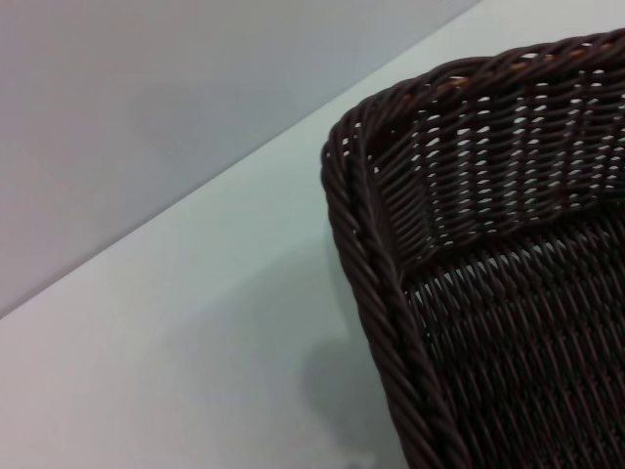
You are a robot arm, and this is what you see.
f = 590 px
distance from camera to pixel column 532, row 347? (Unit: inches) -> About 15.0 inches from the camera.
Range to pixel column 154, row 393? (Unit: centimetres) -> 42.1 centimetres.
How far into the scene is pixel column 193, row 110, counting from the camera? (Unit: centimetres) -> I'd estimate 44.1 centimetres.
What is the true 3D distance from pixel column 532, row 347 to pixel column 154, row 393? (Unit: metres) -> I get 0.257 metres.
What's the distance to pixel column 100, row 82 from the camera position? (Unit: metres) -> About 0.380 metres.
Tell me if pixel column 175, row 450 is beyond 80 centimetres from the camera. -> no
